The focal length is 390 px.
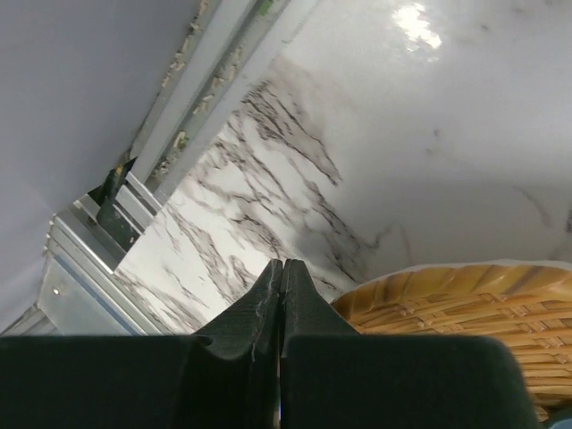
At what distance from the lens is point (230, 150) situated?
0.477 ft

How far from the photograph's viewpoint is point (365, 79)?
0.331 ft

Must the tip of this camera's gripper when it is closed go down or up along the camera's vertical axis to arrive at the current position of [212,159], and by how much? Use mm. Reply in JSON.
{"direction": "up", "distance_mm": 42}

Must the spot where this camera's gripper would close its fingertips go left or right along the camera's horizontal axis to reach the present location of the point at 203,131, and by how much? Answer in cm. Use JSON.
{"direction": "left", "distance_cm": 3.7}

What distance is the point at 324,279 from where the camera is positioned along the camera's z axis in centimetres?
15.7

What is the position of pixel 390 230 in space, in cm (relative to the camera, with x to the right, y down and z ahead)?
(3.4, 0.5, 12.5)

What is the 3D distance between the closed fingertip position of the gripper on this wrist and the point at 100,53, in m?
0.11

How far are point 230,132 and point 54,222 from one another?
220mm

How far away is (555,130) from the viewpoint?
8.3cm

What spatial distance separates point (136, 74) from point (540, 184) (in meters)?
0.17

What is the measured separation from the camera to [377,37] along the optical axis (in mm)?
94

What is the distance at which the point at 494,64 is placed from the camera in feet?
0.27

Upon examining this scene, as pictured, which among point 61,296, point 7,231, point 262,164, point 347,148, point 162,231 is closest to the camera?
point 347,148

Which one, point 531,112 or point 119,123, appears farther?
point 119,123

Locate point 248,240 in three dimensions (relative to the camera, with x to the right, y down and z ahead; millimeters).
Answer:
(-16, 12, 171)

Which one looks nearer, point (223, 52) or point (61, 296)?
point (223, 52)

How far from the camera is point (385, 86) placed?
0.325 ft

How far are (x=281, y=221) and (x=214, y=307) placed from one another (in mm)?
102

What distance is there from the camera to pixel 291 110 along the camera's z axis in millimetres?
120

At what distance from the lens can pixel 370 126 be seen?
0.354 ft

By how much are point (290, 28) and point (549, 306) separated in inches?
3.89

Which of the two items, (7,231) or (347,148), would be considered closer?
(347,148)

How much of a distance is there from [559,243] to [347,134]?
0.210 feet

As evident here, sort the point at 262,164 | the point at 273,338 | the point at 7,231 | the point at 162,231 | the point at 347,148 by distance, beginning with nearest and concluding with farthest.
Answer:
the point at 273,338
the point at 347,148
the point at 262,164
the point at 162,231
the point at 7,231

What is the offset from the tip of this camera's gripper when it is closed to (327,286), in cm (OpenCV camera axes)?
(1.6, 0.9, 1.0)

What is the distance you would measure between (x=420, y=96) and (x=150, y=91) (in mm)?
164

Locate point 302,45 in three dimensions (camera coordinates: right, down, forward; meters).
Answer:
(0.005, -0.046, 0.106)
